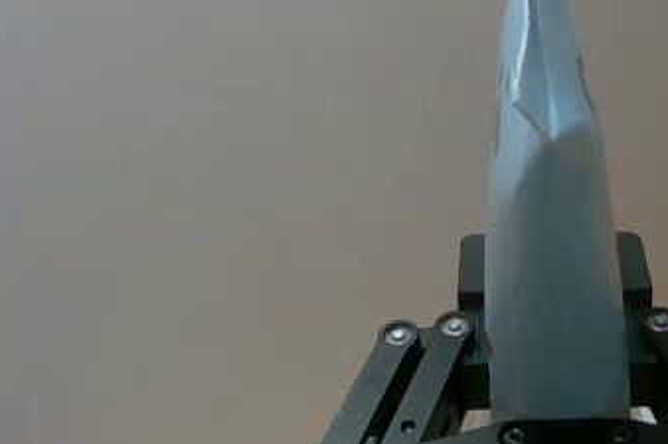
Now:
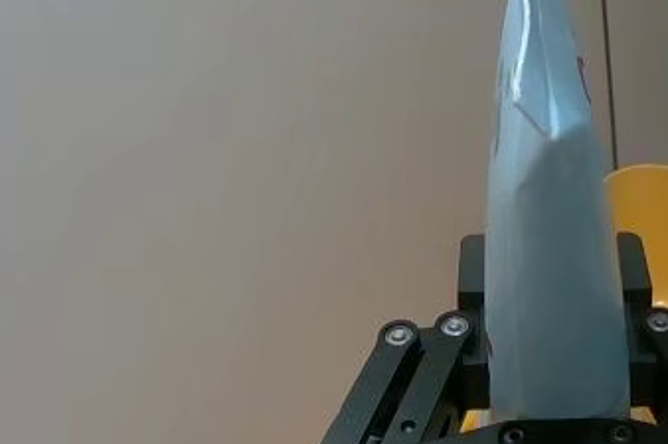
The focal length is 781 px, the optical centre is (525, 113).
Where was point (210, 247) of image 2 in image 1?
hidden
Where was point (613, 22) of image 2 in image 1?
out of view
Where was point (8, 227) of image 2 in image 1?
[405, 146]
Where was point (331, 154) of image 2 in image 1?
[646, 100]
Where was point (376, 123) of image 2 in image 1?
out of view
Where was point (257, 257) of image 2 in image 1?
hidden
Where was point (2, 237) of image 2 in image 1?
[401, 154]
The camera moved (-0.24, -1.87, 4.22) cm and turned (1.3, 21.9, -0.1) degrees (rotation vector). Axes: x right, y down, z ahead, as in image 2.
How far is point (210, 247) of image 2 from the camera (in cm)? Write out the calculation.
Match in image 1: hidden, so can't triangulate
Depth ≈ 35.8 cm
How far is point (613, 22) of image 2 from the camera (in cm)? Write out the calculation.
Match in image 1: out of view, so can't triangulate
Depth ≈ 58.4 cm
